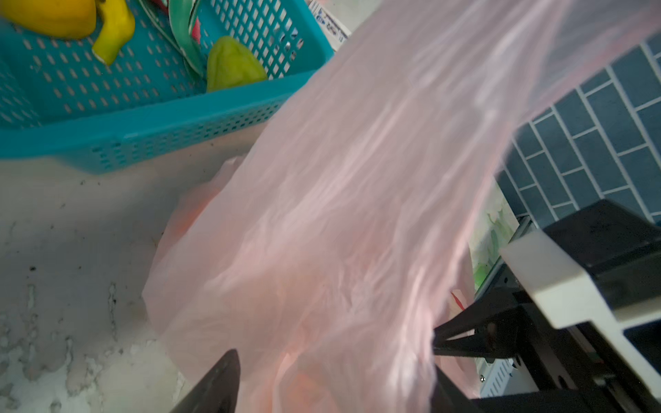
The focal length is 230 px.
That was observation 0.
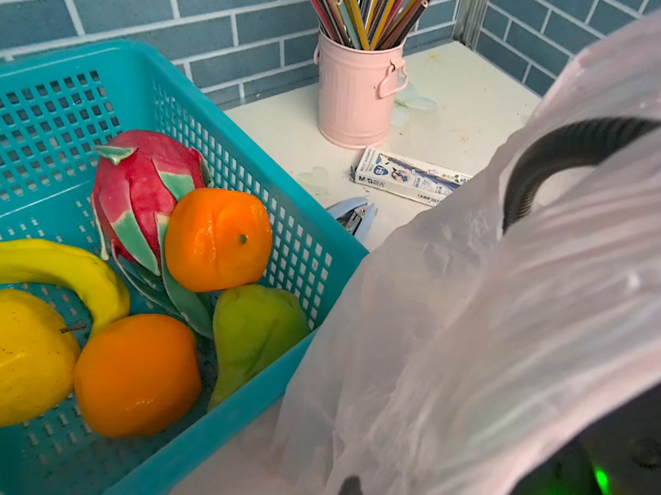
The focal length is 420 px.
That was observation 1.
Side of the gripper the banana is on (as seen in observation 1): left
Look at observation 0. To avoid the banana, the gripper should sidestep right.
